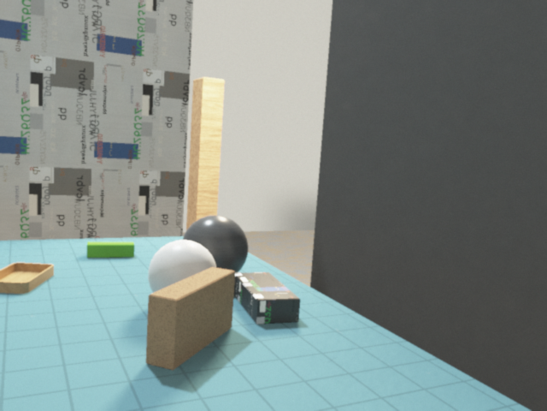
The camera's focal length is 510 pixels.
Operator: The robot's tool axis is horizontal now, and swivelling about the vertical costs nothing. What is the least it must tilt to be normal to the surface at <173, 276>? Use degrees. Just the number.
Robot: 12
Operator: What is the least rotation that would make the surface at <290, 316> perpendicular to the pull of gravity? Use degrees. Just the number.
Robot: 90
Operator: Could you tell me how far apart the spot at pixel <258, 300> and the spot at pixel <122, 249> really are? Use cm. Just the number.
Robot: 24.6
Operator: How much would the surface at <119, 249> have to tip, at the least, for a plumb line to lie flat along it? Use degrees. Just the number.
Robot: 1
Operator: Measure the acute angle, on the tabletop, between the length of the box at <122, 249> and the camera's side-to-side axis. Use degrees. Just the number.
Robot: 18
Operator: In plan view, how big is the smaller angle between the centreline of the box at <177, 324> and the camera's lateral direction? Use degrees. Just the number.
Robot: 69
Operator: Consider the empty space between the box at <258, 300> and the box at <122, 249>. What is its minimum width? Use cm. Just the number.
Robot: 16.7
